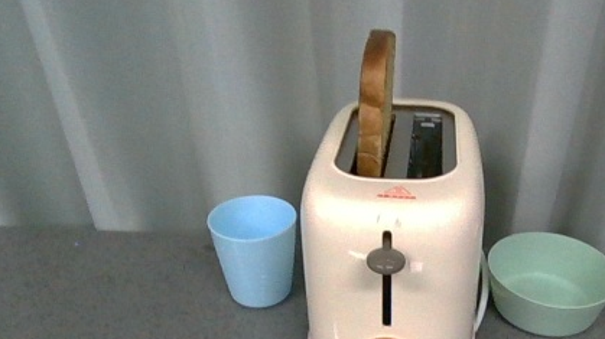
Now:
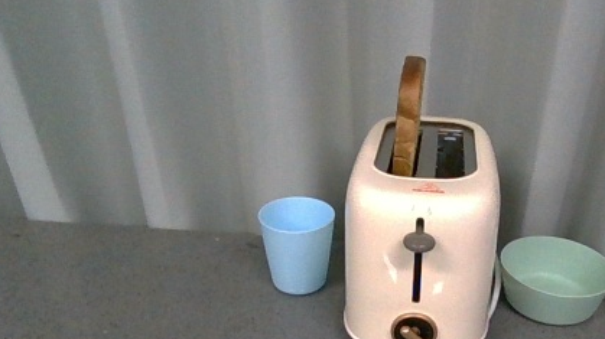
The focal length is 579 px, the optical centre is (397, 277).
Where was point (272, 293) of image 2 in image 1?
[229, 306]
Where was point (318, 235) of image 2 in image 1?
[277, 242]
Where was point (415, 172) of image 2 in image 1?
[384, 168]
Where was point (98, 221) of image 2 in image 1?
[39, 223]
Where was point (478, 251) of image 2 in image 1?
[458, 264]
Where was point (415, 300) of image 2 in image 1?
[385, 324]
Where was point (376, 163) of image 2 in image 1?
[337, 162]
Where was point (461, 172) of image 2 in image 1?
[438, 167]
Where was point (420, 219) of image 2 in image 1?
[387, 233]
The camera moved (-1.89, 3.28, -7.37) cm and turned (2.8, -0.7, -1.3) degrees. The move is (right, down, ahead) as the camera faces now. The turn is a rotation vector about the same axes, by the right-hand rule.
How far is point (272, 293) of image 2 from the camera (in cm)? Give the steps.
Match in image 1: (229, 306)
Lens distortion: small
Corrected for the turn = (229, 306) rotated by (-2.8, 0.7, 1.3) degrees = (235, 331)
Parallax in y = 331 - 293 = 38 px
Pixels from centre = 331 - 277 = 54 px
Depth = (focal length * move down - pixels from centre * move ahead) / parallax = (579 * 3.28 - 54 * (-7.37)) / 38 = (1899.12 - (-397.98)) / 38 = 2297.1 / 38 = 60.4 cm
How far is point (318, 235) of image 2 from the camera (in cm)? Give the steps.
Match in image 1: (277, 242)
Lens distortion: small
Corrected for the turn = (277, 242) rotated by (-2.8, 0.7, 1.3) degrees = (285, 268)
Parallax in x = 285 - 318 = -33 px
Pixels from centre = 285 - 397 = -112 px
Depth = (focal length * move right - pixels from centre * move ahead) / parallax = (579 * (-1.89) - (-112) * (-7.37)) / (-33) = (-1094.31 - 825.44) / (-33) = -1919.75 / (-33) = 58.2 cm
